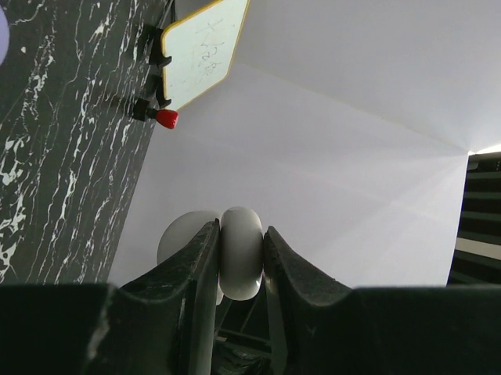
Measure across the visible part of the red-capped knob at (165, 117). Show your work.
Physical size ≈ 4.0 cm
Opposite edges: (156, 114), (176, 121)
Size in pixels = √((176 - 156)² + (121 - 114)²) = 21 px
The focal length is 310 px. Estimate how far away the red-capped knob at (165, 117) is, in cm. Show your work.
Depth = focal length × physical size / size in pixels = 310 × 4.0 / 21 = 59.0 cm
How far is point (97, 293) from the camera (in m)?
0.034
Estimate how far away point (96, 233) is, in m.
0.556
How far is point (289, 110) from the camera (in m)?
0.876
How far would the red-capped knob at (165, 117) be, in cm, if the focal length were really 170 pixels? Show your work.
Depth = focal length × physical size / size in pixels = 170 × 4.0 / 21 = 32.4 cm
